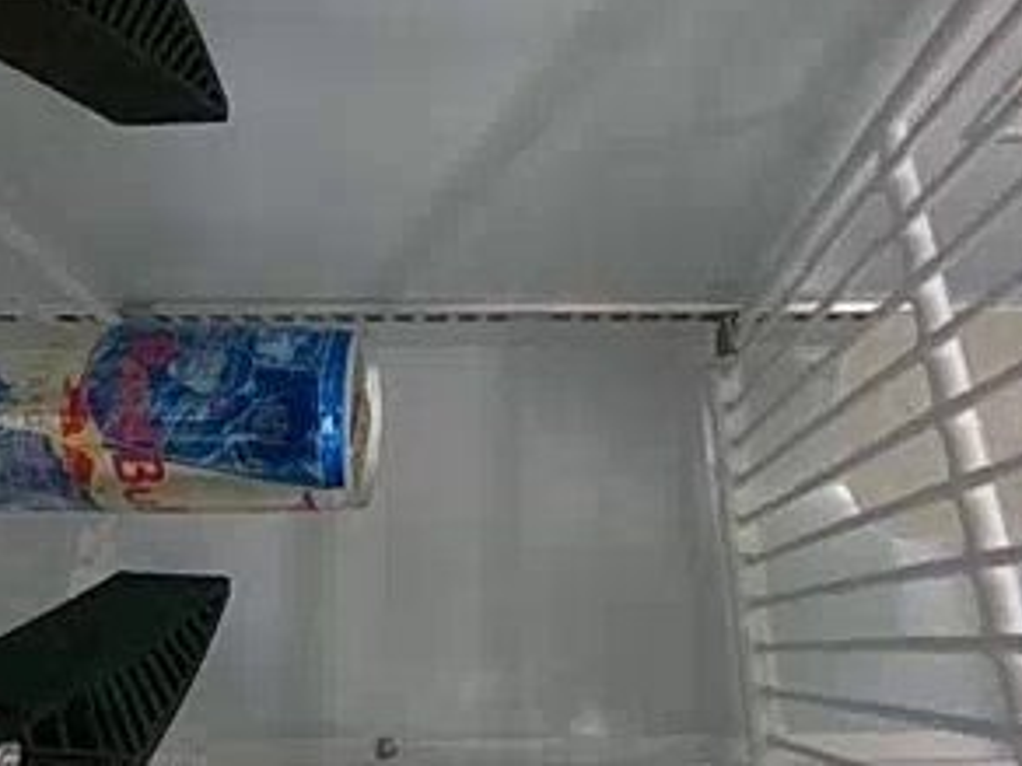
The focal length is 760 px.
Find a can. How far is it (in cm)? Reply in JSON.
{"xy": [138, 417], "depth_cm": 19.1}
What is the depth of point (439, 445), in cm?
36.5
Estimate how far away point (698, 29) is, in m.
0.194
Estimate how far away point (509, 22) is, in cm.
19.2
